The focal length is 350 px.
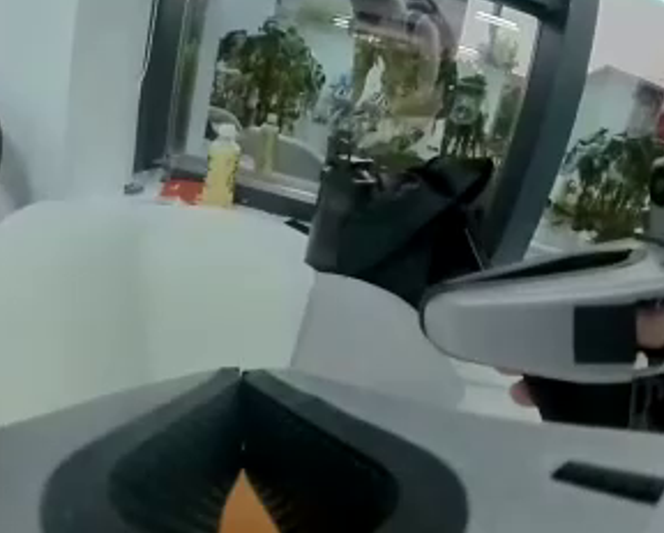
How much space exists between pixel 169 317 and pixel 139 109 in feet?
1.844

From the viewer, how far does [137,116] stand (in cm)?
66.7

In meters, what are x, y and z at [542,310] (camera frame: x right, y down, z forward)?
(0.062, 0.014, 0.101)

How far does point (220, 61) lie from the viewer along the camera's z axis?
2.521ft

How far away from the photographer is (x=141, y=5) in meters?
0.521

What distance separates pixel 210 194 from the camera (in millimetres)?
622

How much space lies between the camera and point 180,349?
0.390 meters

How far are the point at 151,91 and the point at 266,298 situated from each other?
1.996 ft

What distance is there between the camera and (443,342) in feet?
0.403

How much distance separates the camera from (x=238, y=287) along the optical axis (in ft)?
1.396

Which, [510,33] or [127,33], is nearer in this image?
[127,33]

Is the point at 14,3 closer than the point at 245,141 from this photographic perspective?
Yes

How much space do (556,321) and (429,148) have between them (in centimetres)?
83.8

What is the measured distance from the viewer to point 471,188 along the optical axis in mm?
558

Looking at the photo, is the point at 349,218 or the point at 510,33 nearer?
the point at 349,218

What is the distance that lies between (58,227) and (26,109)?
0.381 meters

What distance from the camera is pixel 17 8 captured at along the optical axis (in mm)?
355

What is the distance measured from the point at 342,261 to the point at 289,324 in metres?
0.145

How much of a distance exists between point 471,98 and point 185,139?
0.759 metres

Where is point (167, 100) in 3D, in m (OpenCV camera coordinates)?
(-0.408, -0.420, 0.745)

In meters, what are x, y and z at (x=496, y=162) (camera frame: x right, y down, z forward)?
(0.429, -0.249, 0.861)
